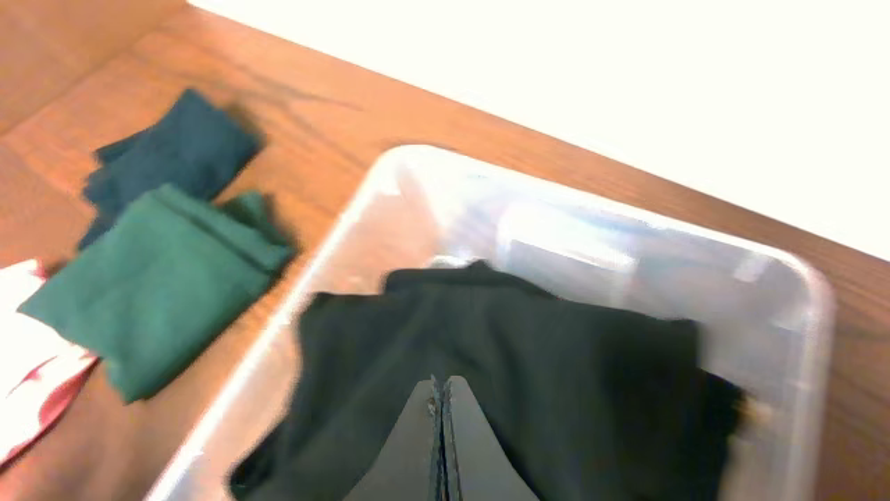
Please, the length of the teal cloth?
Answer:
~8.1 in.
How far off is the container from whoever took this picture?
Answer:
~14.2 in.
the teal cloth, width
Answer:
~5.0 in.
